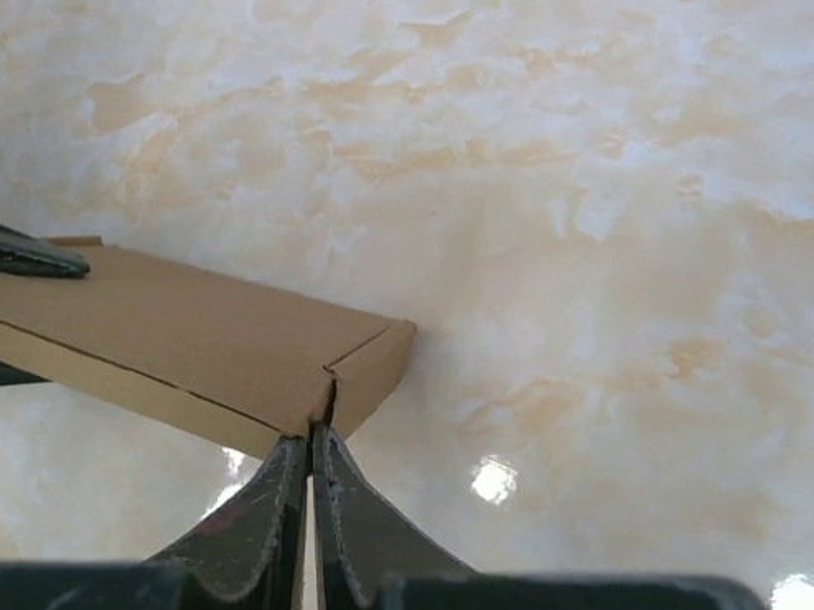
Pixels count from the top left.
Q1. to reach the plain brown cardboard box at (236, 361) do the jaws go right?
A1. no

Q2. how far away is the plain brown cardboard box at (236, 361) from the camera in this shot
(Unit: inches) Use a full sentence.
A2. The range from the camera to the plain brown cardboard box at (236, 361) is 6.2 in.

